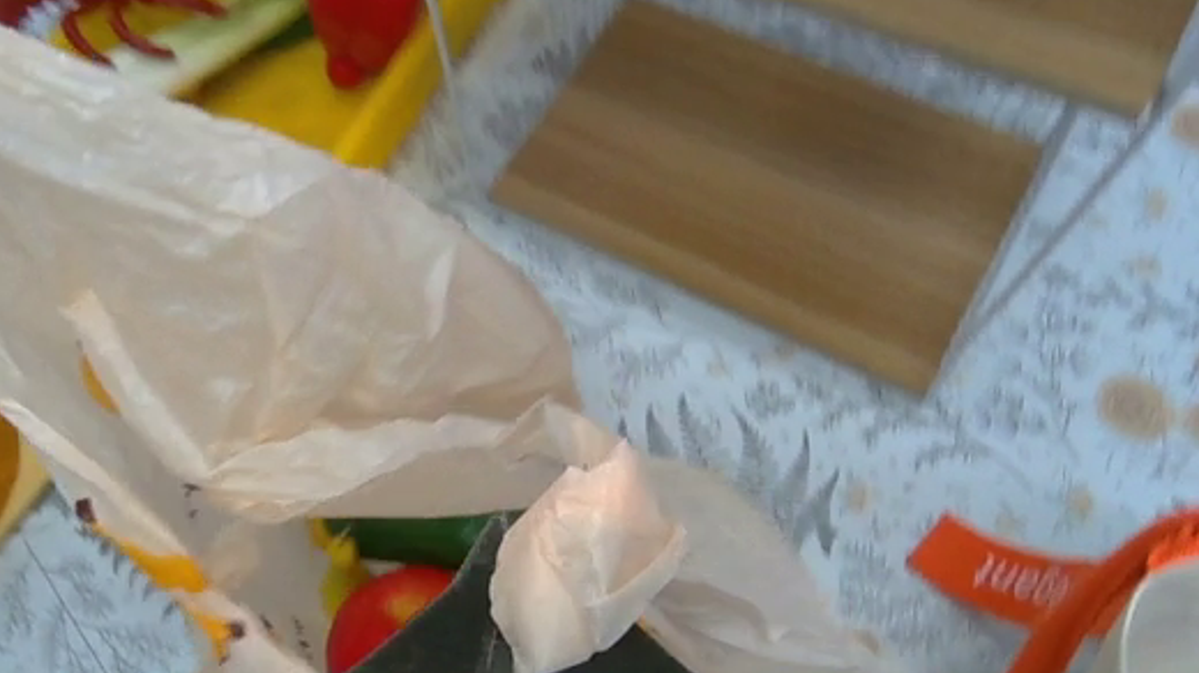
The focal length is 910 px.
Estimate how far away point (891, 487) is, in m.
0.50
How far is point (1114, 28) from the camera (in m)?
0.29
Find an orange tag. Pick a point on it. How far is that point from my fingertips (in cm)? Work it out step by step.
Where the fingertips would meet: at (527, 534), depth: about 14.9 cm
Orange tag: at (1008, 581), depth: about 44.7 cm
Forward = object depth - fingertip depth = 44.7 - 14.9 = 29.8 cm
Right of the fingertips: about 23.7 cm
Down from the fingertips: about 6.2 cm
Total distance = sqrt(forward^2 + right^2 + down^2) = sqrt(29.8^2 + 23.7^2 + 6.2^2) = 38.6 cm
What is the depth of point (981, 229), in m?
0.53
